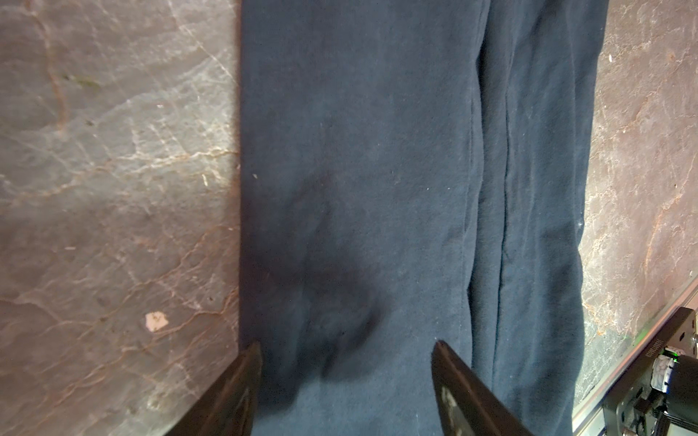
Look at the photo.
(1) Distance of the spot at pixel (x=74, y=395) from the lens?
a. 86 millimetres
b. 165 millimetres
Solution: a
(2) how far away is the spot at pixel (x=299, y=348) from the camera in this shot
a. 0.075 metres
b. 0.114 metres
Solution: b
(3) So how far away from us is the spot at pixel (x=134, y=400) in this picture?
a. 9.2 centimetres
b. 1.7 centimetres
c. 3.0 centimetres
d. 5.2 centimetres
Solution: a
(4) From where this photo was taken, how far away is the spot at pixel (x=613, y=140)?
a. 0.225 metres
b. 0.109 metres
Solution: a
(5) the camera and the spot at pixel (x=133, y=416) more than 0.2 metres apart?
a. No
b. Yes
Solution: a
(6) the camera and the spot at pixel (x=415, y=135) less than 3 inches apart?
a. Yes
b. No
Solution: b
